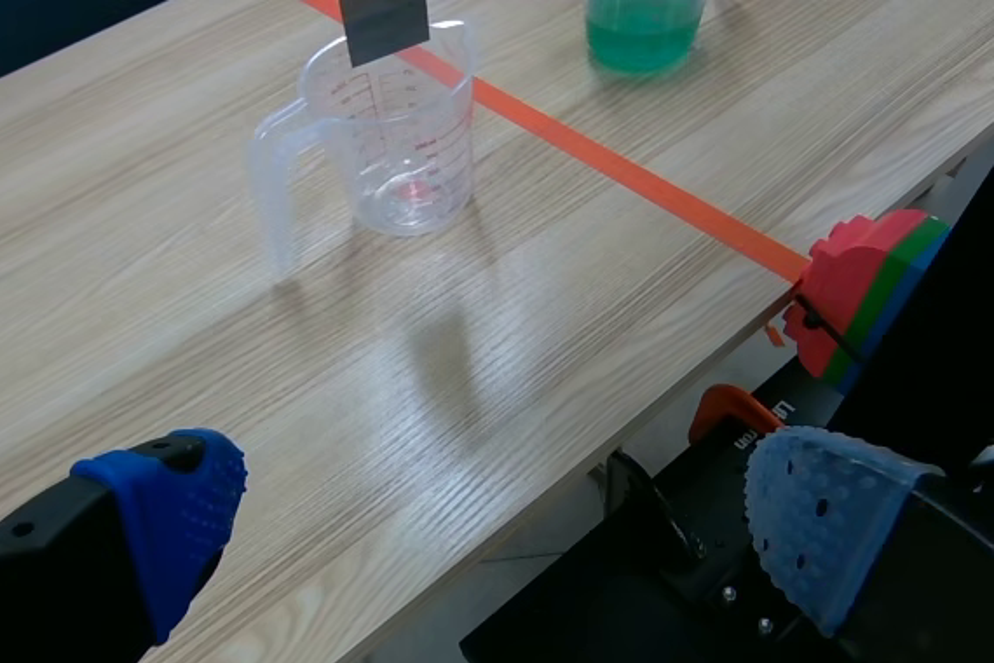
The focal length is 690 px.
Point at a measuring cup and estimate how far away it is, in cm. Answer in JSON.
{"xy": [384, 100], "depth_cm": 39.7}
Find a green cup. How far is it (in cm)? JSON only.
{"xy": [635, 35], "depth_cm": 44.5}
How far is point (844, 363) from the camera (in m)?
0.32
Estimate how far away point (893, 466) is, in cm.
8.2
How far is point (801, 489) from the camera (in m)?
0.10
